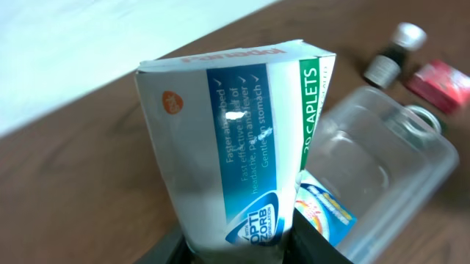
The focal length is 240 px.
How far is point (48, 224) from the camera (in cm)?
31.4
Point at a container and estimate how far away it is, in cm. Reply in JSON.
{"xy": [382, 158], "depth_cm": 36.1}
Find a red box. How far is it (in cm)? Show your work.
Pixel: (439, 83)
Edge pixels: (431, 102), (453, 68)
Size in pixels = √((453 - 431)² + (102 - 68)²) = 40 px
Actual size ≈ 6.6 cm
Depth = focal length · actual size / size in pixels = 240 · 6.6 / 40 = 39.6 cm
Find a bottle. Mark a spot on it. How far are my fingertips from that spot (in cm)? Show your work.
Where the fingertips would meet: pixel (234, 216), depth ≈ 9.5 cm
Bottle: pixel (384, 70), depth ≈ 39.7 cm
Ahead = object depth - fingertip depth = 39.7 - 9.5 = 30.2 cm
Right of the fingertips ≈ 24.9 cm
Down from the fingertips ≈ -13.9 cm
Distance = √(ahead² + right² + down²) = √(30.2² + 24.9² + (-13.9)²) = 41.5 cm
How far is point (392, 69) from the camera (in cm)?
39.0
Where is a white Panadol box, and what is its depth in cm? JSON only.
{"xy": [232, 101], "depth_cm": 5.6}
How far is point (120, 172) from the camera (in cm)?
35.1
